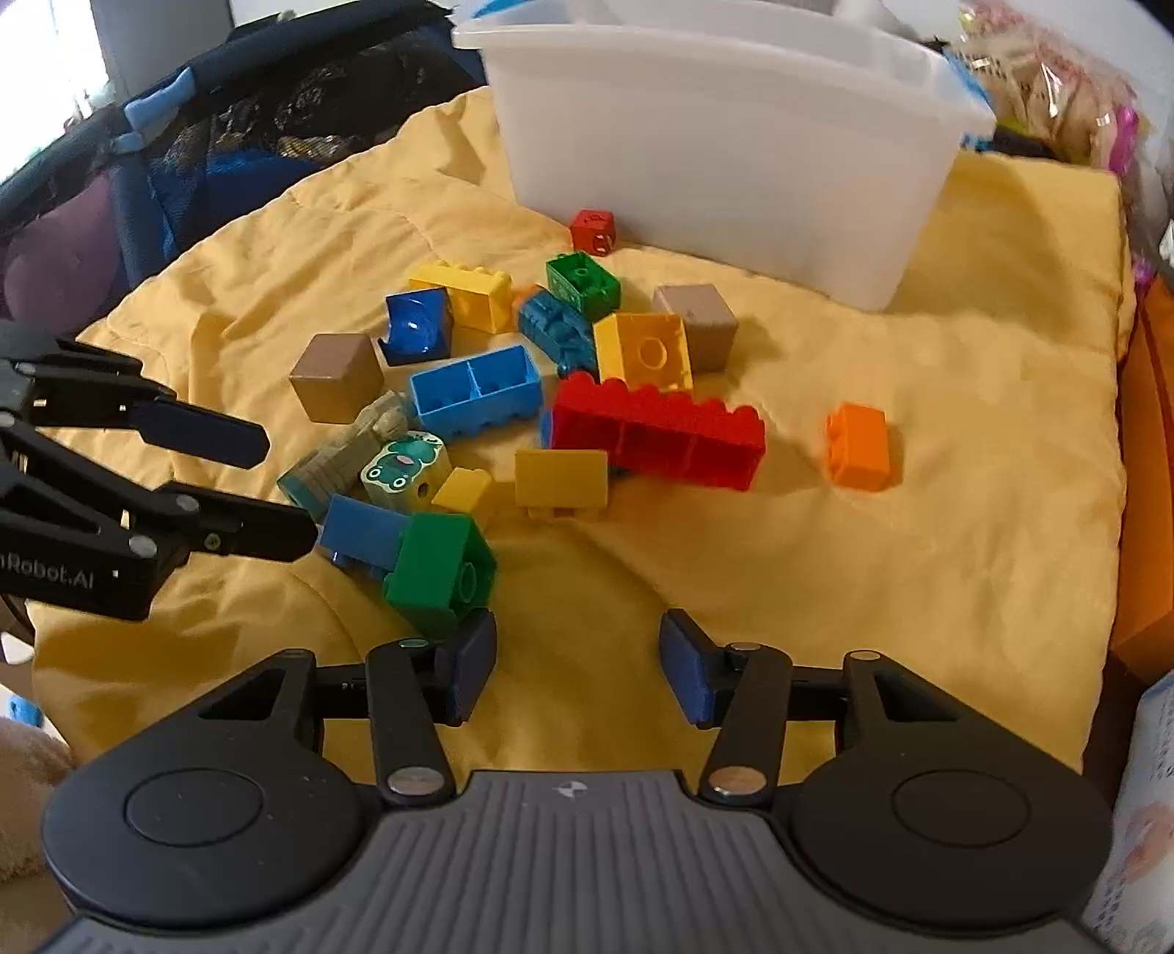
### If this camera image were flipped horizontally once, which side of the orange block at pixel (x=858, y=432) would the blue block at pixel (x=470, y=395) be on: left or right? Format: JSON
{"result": "right"}

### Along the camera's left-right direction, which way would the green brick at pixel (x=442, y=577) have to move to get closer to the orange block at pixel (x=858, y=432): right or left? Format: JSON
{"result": "right"}

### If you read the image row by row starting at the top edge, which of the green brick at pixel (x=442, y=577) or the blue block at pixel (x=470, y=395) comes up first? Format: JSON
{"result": "the blue block"}

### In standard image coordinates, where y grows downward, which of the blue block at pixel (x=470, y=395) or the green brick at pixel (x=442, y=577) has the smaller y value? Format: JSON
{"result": "the blue block"}

